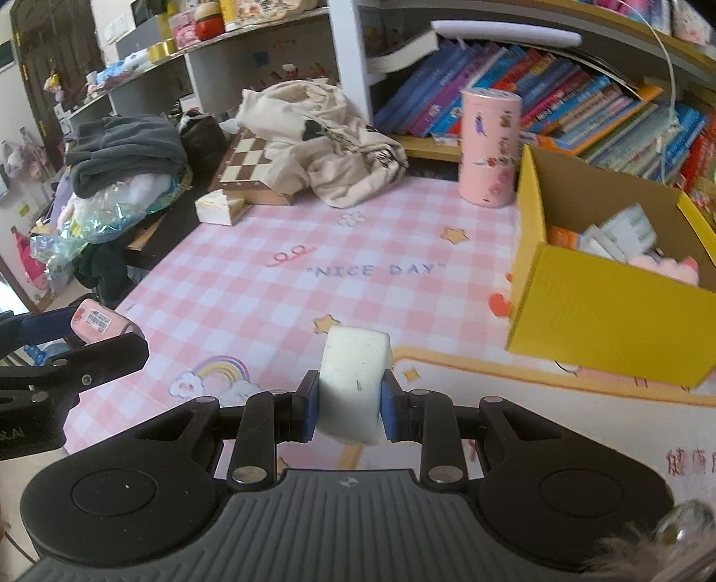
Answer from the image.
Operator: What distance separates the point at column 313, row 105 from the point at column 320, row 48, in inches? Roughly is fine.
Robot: Around 14 in, point to point.
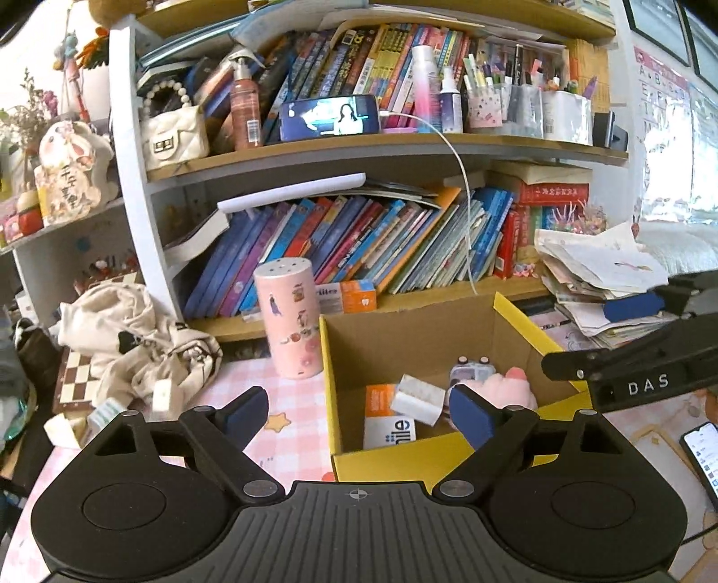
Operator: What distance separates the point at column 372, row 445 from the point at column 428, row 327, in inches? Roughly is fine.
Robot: Around 7 in, point to point.
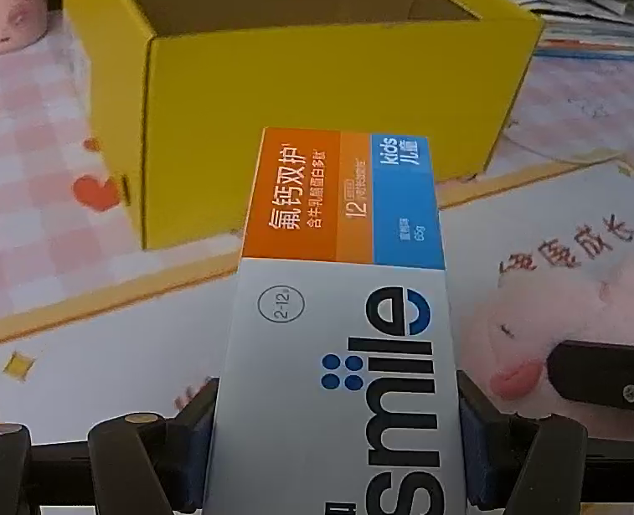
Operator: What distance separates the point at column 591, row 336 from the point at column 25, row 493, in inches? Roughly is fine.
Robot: Around 6 in, point to point.
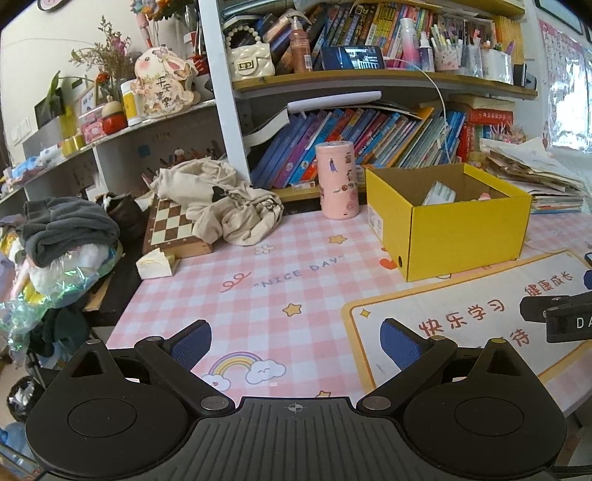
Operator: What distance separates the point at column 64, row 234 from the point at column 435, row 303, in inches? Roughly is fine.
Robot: Around 25 in, point to point.
